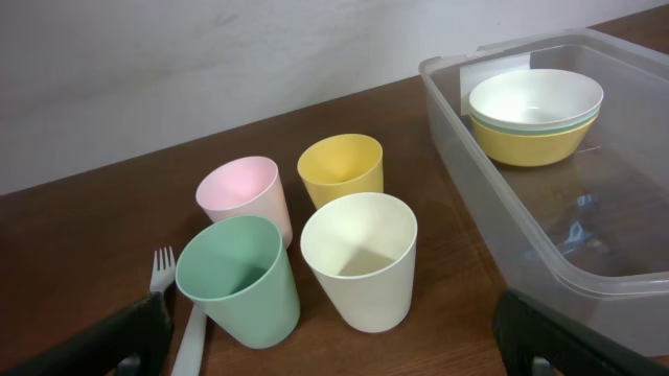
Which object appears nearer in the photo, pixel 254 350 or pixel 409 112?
pixel 254 350

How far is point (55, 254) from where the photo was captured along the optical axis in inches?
16.81

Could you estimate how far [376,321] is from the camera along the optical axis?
0.240m

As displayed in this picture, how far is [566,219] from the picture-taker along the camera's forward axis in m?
0.297

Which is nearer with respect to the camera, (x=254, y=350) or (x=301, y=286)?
(x=254, y=350)

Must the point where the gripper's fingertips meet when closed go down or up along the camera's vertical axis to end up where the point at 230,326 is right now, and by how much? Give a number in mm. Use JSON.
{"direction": "down", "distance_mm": 63}

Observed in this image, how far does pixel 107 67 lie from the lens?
1.690 feet

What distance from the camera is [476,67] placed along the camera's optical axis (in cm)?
38.9

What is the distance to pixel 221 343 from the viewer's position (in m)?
0.276

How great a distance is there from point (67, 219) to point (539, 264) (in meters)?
0.588

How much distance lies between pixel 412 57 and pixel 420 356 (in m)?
0.505

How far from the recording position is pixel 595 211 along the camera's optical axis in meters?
0.297

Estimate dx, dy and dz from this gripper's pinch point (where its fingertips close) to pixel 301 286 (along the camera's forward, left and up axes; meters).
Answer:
(0.209, 0.030, -0.054)

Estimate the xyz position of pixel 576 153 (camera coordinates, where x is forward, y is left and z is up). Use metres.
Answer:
(0.360, -0.257, 0.038)

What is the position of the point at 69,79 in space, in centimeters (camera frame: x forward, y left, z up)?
(51.5, 41.0, 16.8)

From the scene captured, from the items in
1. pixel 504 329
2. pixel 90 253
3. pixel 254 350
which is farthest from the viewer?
pixel 90 253

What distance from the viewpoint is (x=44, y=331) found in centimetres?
32.8

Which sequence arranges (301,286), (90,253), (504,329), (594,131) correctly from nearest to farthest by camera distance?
(504,329) < (301,286) < (594,131) < (90,253)

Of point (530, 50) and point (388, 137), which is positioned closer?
point (530, 50)

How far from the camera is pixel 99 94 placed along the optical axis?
536mm

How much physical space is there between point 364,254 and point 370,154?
9.4 centimetres

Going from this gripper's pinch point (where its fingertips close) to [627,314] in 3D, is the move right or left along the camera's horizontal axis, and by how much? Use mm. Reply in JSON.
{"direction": "right", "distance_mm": 140}

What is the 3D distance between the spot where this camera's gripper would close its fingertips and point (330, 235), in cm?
15.9

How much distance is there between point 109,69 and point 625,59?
0.657m

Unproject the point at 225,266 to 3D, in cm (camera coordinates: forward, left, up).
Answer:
(27.6, 9.1, -6.4)

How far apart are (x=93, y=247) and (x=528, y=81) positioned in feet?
1.817

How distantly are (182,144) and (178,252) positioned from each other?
289mm
